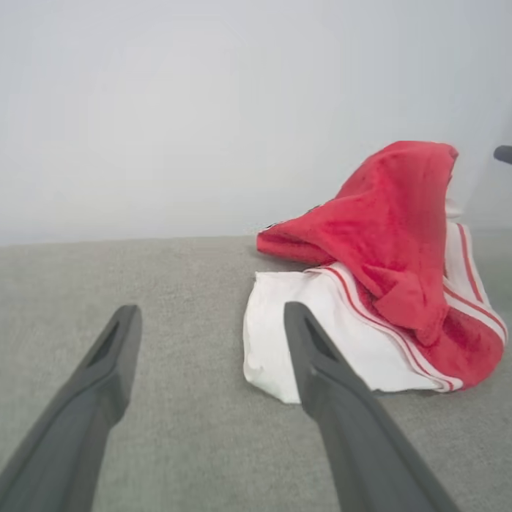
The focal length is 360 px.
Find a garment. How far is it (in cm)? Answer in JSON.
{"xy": [393, 295], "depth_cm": 25.4}
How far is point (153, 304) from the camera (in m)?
0.28
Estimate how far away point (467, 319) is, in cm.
25.5
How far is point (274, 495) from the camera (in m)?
0.17
